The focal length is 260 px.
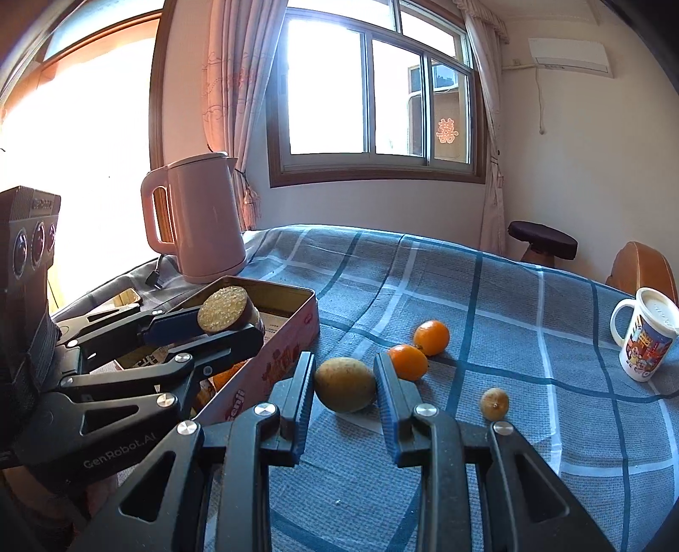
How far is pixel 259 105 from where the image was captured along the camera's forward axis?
839 mm

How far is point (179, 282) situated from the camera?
1.427 ft

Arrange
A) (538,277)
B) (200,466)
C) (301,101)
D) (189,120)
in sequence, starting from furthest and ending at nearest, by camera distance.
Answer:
(301,101) > (189,120) > (538,277) > (200,466)

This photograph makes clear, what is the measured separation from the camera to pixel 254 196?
3.315 ft

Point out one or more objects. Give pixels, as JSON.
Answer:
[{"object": "wood-framed sliding window", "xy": [378, 98]}]

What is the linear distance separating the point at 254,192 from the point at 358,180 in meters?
0.605

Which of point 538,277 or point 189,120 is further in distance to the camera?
point 189,120

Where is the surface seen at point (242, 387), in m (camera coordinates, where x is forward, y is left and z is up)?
(0.181, 0.077, -0.073)

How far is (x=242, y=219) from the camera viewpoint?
102.0cm

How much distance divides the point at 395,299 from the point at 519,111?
100.84 inches

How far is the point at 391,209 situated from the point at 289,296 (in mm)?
1384

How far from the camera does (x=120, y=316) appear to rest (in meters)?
0.123

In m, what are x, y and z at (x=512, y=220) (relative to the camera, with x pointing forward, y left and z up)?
(2.012, -1.609, 0.681)

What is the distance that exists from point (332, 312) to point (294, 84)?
1.311 m

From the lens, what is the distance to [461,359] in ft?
0.823

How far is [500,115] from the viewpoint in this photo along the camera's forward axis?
161.6 cm

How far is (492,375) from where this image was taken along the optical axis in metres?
0.223

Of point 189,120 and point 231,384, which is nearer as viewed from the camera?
point 231,384
